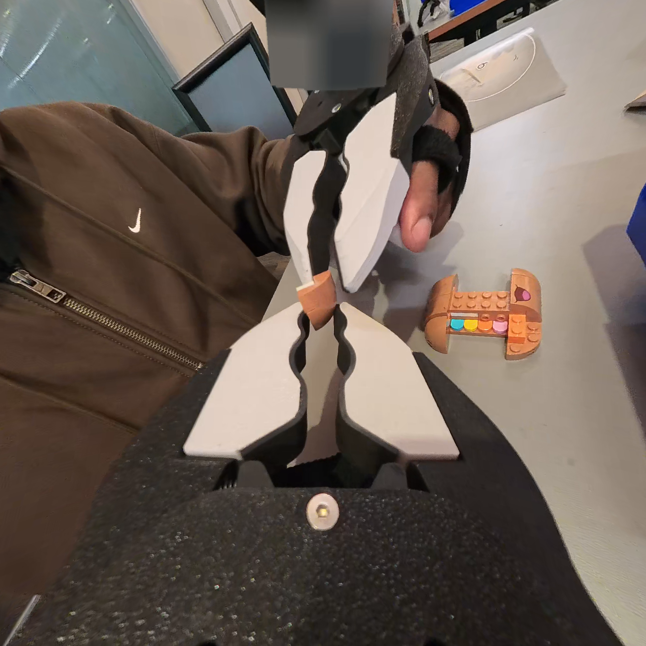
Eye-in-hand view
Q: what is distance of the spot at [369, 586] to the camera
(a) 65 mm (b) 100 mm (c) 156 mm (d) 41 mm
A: d
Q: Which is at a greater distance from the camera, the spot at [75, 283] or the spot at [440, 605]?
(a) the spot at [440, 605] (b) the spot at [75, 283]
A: b
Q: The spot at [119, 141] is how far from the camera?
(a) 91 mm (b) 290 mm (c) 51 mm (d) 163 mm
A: b
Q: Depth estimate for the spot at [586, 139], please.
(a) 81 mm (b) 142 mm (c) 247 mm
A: c
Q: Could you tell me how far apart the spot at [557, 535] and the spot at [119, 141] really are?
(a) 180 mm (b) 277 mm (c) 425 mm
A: c
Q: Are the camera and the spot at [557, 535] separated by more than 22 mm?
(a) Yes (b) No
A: a
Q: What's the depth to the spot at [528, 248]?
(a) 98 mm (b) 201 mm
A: b
